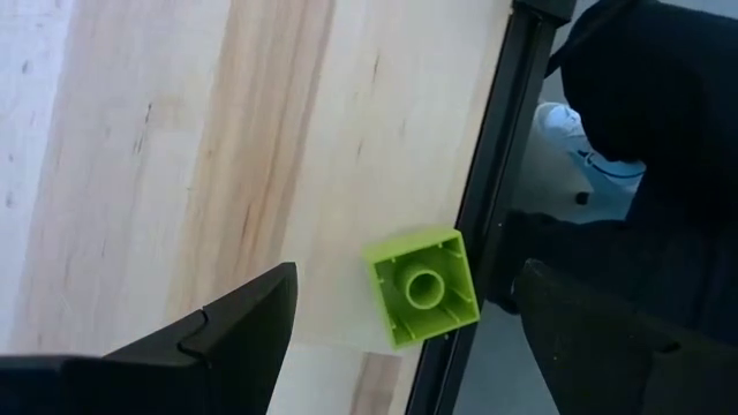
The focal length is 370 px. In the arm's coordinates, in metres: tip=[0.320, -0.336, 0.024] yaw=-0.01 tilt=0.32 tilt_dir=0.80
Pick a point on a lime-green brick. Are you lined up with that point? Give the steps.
Lime-green brick: pixel (423, 286)
Where the gripper would land: (387, 258)
Gap right in the image ≈ 0.012 m
Gap up in the image ≈ -0.009 m
Image right, in the arm's axes = (cos(yaw), sin(yaw)) = (cos(-0.01), sin(-0.01)) = (1.000, -0.010)
Image up, in the arm's axes = (-sin(yaw), cos(yaw)) = (0.010, 1.000)
Move = gap right × image right + gap up × image up = 0.012 × (1.000, -0.010) + (-0.009) × (0.010, 1.000) = (0.012, -0.009) m
Goal = tip + move = (0.320, -0.336) + (0.012, -0.009) = (0.332, -0.345) m
Distance to move = √(0.012² + (-0.009)²) = 0.015 m
Lined up (within 0.02 m)? 0.015 < 0.02, so yes
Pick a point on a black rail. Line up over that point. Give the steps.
Black rail: pixel (484, 197)
Where the gripper would land: (387, 258)
Gap right in the image ≈ 0.043 m
Gap up in the image ≈ 0.019 m
Image right, in the arm's axes = (cos(yaw), sin(yaw)) = (cos(-0.01), sin(-0.01)) = (1.000, -0.010)
Image up, in the arm's axes = (-sin(yaw), cos(yaw)) = (0.010, 1.000)
Move = gap right × image right + gap up × image up = 0.043 × (1.000, -0.010) + 0.019 × (0.010, 1.000) = (0.043, 0.019) m
Goal = tip + move = (0.320, -0.336) + (0.043, 0.019) = (0.363, -0.317) m
Distance to move = √(0.043² + 0.019²) = 0.047 m
Already lined up (within 0.02 m)? 0.047 ≥ 0.02, so no
